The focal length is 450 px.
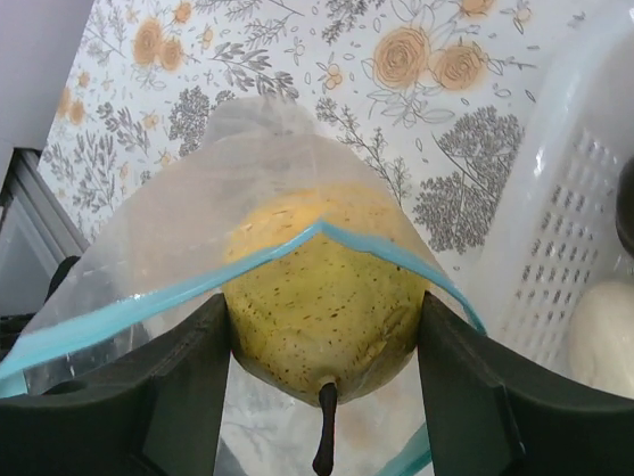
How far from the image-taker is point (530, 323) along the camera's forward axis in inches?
7.35

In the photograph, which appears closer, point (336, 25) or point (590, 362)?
point (590, 362)

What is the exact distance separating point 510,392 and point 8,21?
618 millimetres

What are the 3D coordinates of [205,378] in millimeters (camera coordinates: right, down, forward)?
(-27, 35, 110)

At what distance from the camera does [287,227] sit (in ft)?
0.422

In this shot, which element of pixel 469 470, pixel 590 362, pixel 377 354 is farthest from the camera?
pixel 590 362

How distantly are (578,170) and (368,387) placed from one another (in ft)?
0.373

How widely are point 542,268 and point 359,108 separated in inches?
7.07

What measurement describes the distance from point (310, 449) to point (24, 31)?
0.536m

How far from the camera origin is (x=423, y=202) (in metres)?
0.283

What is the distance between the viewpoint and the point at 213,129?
1.243 feet

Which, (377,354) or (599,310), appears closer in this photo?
(377,354)

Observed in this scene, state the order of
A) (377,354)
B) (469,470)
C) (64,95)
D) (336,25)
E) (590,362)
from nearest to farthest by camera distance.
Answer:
1. (469,470)
2. (377,354)
3. (590,362)
4. (336,25)
5. (64,95)

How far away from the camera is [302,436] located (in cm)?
33.8

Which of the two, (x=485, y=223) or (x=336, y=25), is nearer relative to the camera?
(x=485, y=223)

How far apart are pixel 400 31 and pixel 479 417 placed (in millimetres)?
269

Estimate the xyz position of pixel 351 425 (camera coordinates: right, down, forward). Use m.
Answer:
(0.024, 0.133, 0.314)

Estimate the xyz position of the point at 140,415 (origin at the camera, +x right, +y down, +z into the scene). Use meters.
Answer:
(-0.029, 0.029, 0.074)

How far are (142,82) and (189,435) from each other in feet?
1.408

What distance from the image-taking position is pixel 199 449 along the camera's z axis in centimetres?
10.6

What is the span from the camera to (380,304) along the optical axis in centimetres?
12.1

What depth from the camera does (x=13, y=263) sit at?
0.628 metres

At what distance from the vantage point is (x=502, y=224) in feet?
0.512
